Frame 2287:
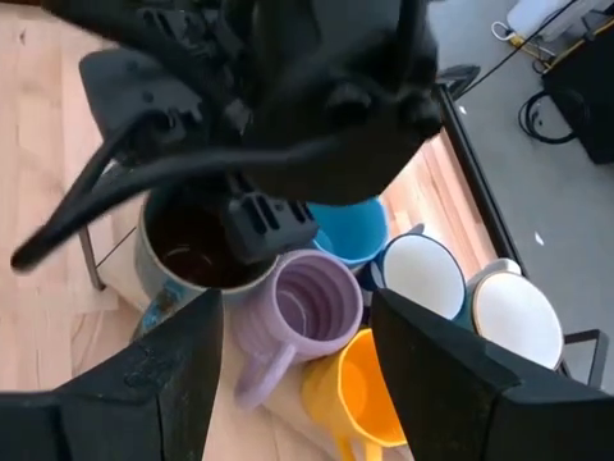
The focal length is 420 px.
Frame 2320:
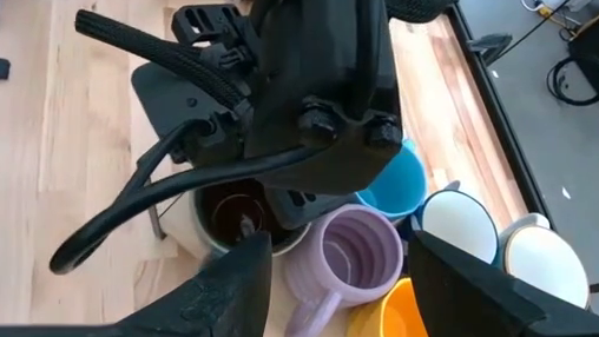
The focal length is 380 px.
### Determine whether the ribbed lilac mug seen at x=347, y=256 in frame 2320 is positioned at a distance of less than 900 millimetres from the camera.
Yes

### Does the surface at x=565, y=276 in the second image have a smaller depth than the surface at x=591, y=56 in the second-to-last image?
Yes

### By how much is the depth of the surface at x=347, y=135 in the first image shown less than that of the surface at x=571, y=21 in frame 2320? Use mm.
2397

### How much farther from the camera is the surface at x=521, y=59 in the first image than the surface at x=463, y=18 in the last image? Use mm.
1921

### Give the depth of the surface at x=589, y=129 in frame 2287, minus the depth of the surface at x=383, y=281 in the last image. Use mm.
1997

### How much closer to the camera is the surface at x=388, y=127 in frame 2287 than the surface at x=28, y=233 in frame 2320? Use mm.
242

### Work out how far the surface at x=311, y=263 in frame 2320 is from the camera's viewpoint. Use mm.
321

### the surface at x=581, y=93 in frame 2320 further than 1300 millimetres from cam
Yes

